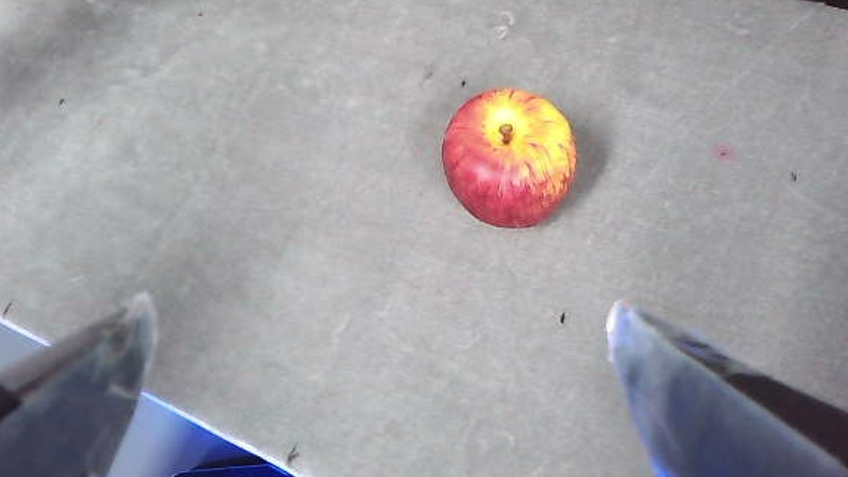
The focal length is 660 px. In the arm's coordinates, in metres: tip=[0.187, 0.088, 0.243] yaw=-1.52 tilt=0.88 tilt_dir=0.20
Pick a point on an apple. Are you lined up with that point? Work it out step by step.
Apple: pixel (508, 155)
Going straight down, the gripper lands at: (461, 462)
Offset right in the image ≈ 0.035 m
Offset up in the image ≈ 0.137 m
Image right, in the arm's axes = (cos(yaw), sin(yaw)) = (cos(-1.52), sin(-1.52)) = (0.051, -0.999)
Image up, in the arm's axes = (-sin(yaw), cos(yaw)) = (0.999, 0.051)
Move = offset right × image right + offset up × image up = 0.035 × (0.051, -0.999) + 0.137 × (0.999, 0.051) = (0.139, -0.028) m
Goal = tip + move = (0.187, 0.088) + (0.139, -0.028) = (0.326, 0.060) m
Length of the move = √(0.139² + (-0.028)²) = 0.142 m
Lined up (within 0.02 m)? 0.142 ≥ 0.02, so no
